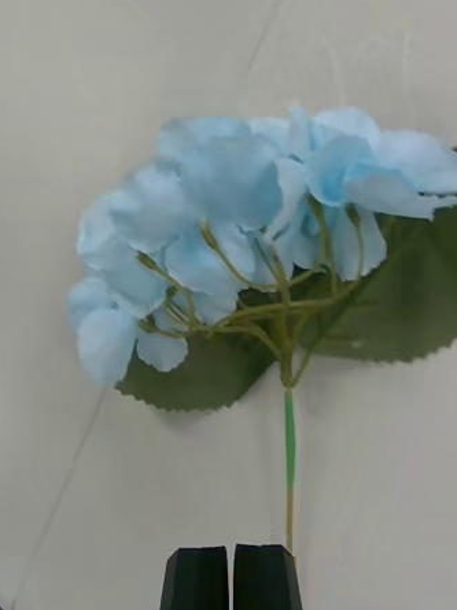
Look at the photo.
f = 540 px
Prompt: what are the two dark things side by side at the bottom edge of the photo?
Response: the gripper's fingers

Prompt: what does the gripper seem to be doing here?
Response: it looks like it's reaching in to pick up the fake flower by its stem.

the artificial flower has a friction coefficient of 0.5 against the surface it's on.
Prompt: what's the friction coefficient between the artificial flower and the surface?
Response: it's 0.5.

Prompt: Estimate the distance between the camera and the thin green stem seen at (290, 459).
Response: Approximately 26.0 cm

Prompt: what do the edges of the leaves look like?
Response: they're jagged with small saw-like teeth.

